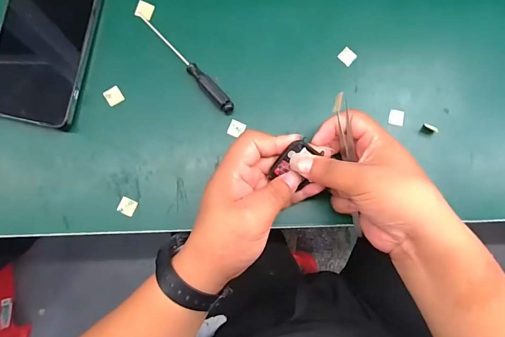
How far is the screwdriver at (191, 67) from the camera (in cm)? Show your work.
Edge pixels: (137, 3), (233, 111)
Actual size across the view ≈ 14.1 cm
Size in the image = √((233 - 137)² + (111 - 3)²) = 144 px
Focal length ≈ 340 px
Distance = focal length · actual size / size in the image = 340 · 14.1 / 144 = 33.3 cm
